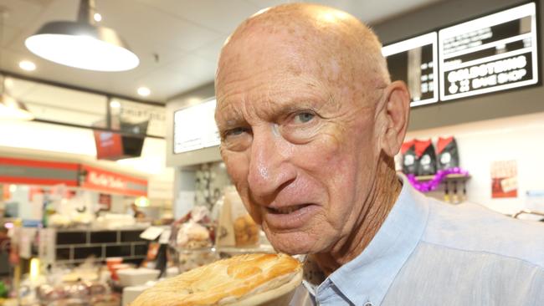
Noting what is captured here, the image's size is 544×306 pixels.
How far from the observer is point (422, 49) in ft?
12.6

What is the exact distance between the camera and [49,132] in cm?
1015

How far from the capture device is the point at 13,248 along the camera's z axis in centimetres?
412

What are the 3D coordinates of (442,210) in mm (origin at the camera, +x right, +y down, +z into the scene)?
(415, 140, 1059)

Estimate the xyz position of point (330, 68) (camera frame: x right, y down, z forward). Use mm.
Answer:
(121, -176, 902)

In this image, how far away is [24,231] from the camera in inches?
151

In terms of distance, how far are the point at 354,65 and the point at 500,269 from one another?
492 millimetres

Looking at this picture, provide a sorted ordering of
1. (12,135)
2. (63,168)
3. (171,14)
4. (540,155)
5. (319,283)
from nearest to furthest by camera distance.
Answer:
1. (319,283)
2. (540,155)
3. (171,14)
4. (12,135)
5. (63,168)

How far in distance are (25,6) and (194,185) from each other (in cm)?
390

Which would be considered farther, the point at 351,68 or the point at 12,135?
the point at 12,135

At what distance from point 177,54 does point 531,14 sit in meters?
3.82

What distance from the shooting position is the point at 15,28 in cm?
486

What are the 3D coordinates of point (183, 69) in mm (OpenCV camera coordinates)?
(-1217, -1148, 5992)

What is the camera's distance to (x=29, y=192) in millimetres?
11930

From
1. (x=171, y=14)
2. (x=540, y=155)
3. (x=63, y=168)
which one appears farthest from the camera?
(x=63, y=168)

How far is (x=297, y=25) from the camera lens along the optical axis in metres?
0.92

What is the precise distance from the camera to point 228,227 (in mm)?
2201

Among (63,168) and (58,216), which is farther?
(63,168)

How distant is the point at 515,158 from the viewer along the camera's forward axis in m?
3.72

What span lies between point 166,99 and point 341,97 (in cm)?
693

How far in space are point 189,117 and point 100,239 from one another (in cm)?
218

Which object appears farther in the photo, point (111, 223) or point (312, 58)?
point (111, 223)

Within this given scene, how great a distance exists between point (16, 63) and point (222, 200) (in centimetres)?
508
